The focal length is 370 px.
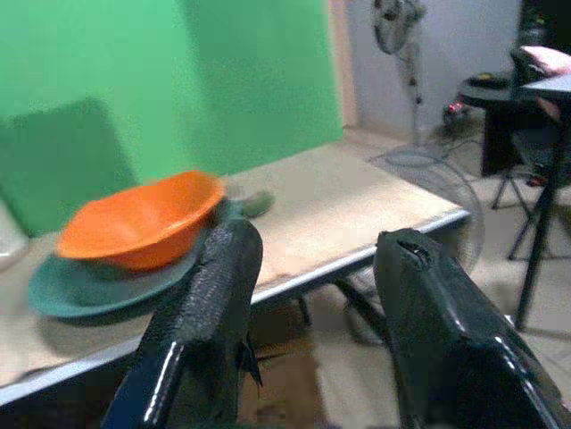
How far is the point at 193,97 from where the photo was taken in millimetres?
576

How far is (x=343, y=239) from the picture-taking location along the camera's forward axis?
39.3 cm

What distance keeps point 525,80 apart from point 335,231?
1058 millimetres

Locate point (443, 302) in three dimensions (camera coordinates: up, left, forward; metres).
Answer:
(-0.016, -0.028, 0.065)

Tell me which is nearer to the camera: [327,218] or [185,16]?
[327,218]

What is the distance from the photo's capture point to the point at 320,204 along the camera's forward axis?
18.83 inches

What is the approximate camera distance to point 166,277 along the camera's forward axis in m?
0.36

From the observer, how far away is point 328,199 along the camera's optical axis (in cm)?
48.4

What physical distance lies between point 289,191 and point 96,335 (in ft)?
1.01

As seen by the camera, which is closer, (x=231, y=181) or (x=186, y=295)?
(x=186, y=295)

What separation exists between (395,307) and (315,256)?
29.3 cm

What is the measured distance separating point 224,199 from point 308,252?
130 millimetres

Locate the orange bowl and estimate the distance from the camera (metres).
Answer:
(143, 219), 0.481 metres

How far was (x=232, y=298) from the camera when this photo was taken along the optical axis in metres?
0.07

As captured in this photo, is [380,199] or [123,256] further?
[380,199]

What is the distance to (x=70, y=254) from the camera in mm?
355

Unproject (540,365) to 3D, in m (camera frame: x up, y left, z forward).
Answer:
(-0.025, -0.042, 0.060)

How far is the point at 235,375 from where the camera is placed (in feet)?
0.23
